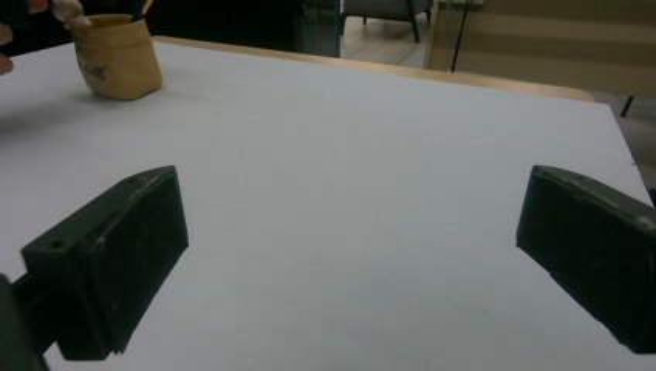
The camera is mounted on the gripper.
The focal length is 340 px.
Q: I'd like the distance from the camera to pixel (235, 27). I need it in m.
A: about 1.418 metres
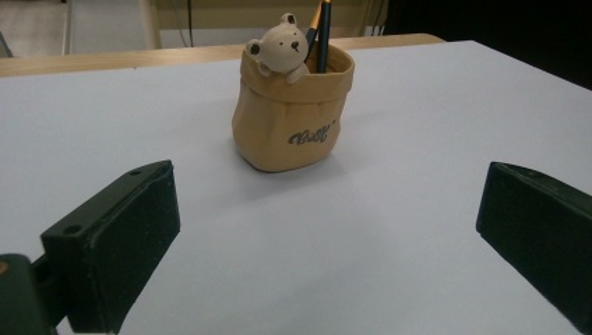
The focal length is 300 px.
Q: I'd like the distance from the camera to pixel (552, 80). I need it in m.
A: about 0.465 metres
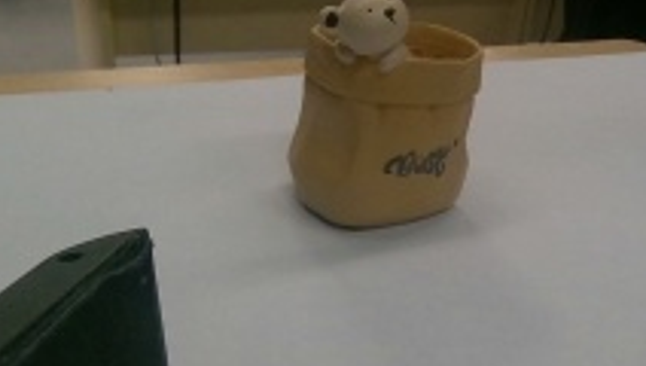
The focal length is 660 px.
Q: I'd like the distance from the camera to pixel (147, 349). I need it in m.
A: about 0.091 metres
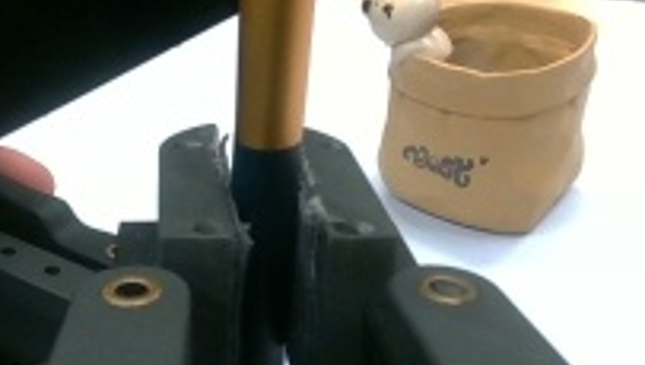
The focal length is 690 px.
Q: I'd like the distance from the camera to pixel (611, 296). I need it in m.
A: about 0.274 metres
